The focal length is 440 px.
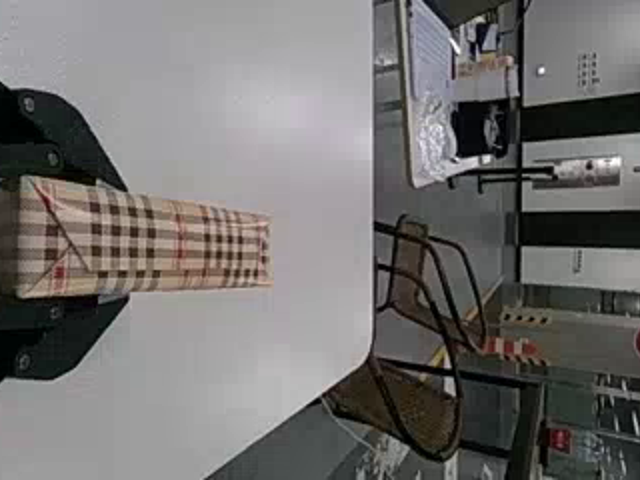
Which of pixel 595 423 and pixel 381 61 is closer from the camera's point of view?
pixel 381 61

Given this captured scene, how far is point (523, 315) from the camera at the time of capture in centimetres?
752.6

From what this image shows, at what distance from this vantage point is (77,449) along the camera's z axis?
0.230m

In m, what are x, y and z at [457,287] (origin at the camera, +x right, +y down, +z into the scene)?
(1.622, 0.559, 5.226)

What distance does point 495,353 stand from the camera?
4.418m

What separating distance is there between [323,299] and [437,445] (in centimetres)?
108.6

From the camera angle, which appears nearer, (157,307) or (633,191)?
(157,307)

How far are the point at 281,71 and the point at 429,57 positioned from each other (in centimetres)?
83.5

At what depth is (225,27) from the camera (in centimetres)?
33.0

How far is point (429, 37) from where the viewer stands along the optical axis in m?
1.107

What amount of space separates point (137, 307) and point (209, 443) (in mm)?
128

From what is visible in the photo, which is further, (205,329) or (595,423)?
(595,423)

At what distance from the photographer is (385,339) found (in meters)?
3.340

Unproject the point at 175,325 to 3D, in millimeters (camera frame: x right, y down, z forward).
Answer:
(-98, 57, 289)

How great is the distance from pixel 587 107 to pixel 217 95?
10335mm

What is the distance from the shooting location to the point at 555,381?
9.330m

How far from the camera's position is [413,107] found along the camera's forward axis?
1034 mm
